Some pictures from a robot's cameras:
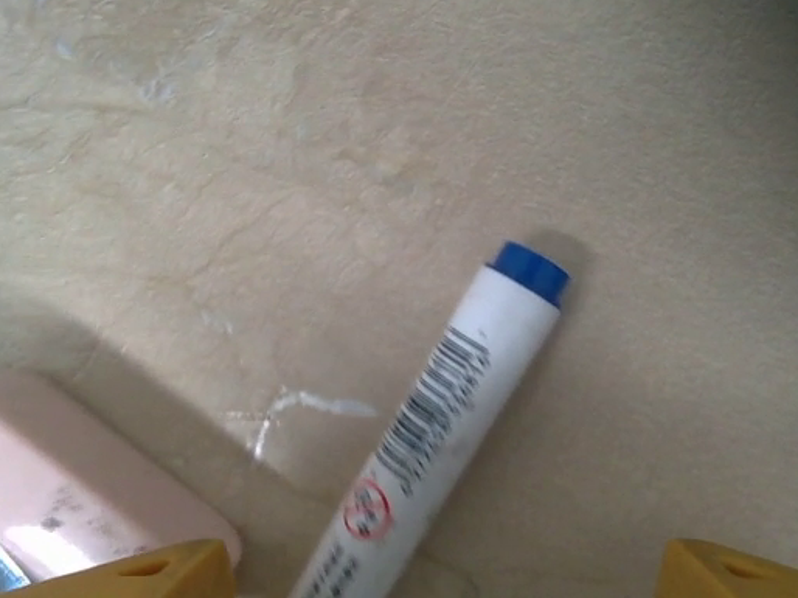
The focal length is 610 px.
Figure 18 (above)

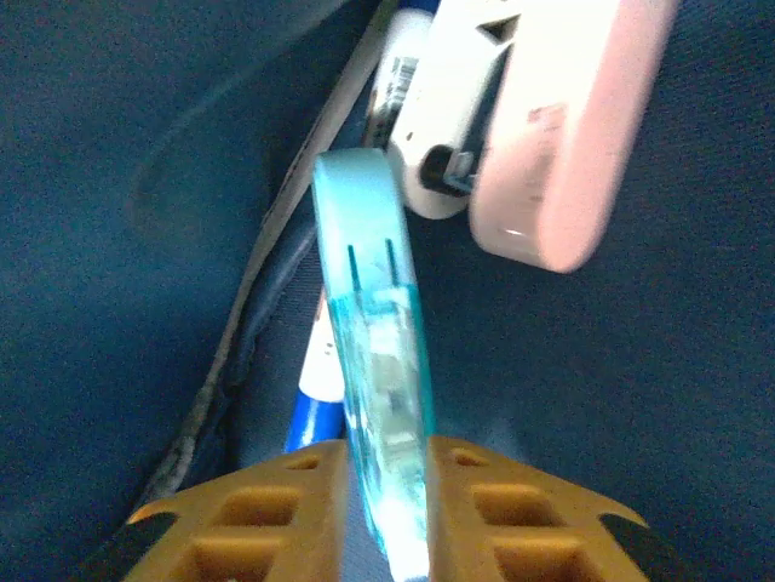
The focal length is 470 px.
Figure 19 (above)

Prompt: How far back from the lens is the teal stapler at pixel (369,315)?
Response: That's 10.0 cm.

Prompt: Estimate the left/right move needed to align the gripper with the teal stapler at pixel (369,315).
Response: For the teal stapler at pixel (369,315): 0.5 cm to the left.

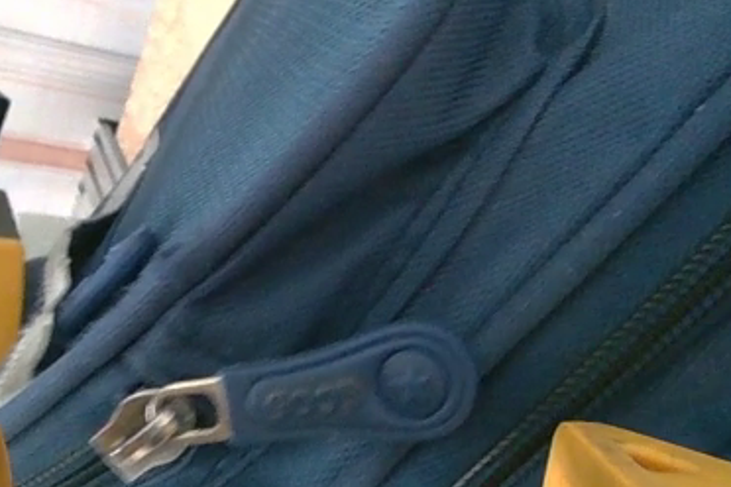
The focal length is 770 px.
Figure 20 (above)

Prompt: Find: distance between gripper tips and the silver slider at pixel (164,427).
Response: Approximately 1.8 cm.

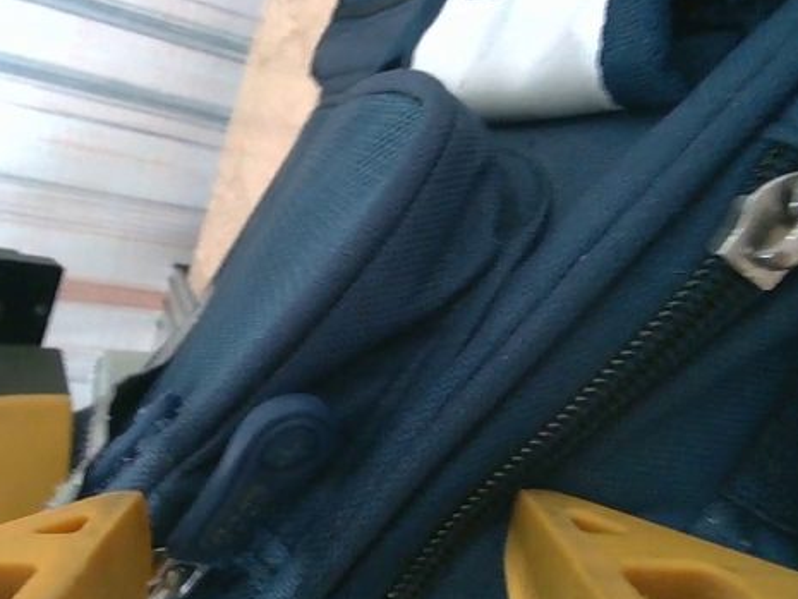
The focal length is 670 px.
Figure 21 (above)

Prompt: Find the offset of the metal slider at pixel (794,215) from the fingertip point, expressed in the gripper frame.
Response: Estimate: 5.3 cm to the right, 4.6 cm up and 0.5 cm forward.

